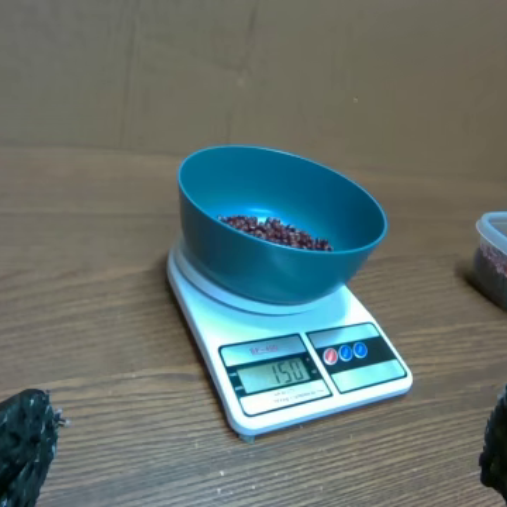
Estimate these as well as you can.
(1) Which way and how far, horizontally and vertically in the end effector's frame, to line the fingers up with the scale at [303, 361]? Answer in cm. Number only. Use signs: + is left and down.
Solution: [-1.8, 14.4]
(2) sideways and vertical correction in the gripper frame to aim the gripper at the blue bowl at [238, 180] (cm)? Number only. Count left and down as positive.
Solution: [3.7, 5.3]
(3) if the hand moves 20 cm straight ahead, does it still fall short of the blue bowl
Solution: Yes.
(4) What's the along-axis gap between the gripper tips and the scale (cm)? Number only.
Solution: 19.4
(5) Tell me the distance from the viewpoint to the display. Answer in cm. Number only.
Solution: 31.4
